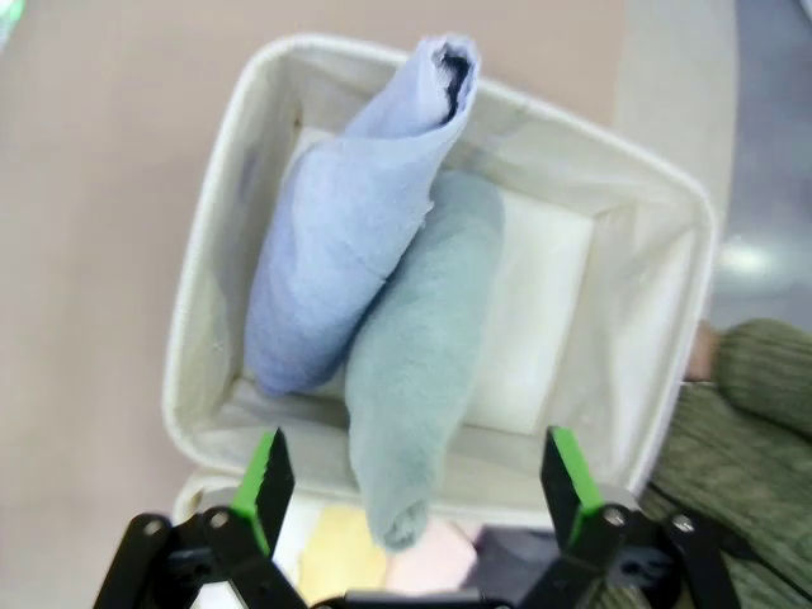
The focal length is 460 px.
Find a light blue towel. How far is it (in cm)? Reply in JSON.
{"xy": [353, 206], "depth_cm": 20.1}
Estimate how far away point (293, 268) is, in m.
0.243
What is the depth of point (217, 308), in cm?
24.2
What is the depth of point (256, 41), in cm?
30.9
